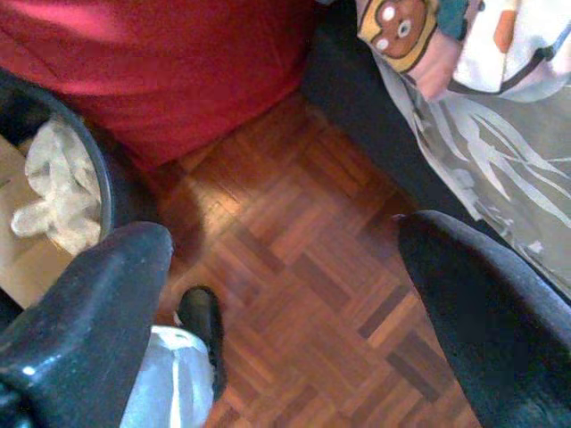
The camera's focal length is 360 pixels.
Along the camera's viewing axis, the bin at <98, 169> is 39.1 centimeters out.
The distance between the lens and point <85, 213> is 49.4 centimeters.
Between point <504, 351> and point <359, 222>, the more distant from the lens is point <359, 222>.
When point <545, 412> and point <448, 163> are compared by distance to the camera, the closer is point <545, 412>.
The depth of point <40, 313> is 5.9 centimeters.
From the look of it, point <355, 341> is 66.2 centimeters from the camera.
The estimated distance from point <545, 412> to the bin at <98, 169> is 42.1 centimeters.
